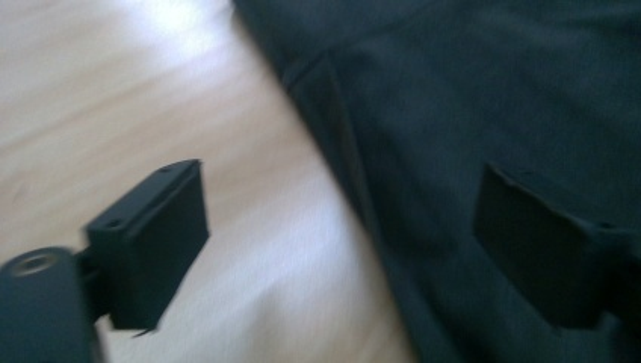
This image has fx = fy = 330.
more distant: pixel [272, 117] or pixel [239, 304]: Pixel [272, 117]
depth of pixel [357, 67]: 224 millimetres
pixel [566, 126]/pixel [40, 20] closer to camera: Pixel [566, 126]
3D dist pixel [177, 135] to pixel [363, 203]: 121 millimetres
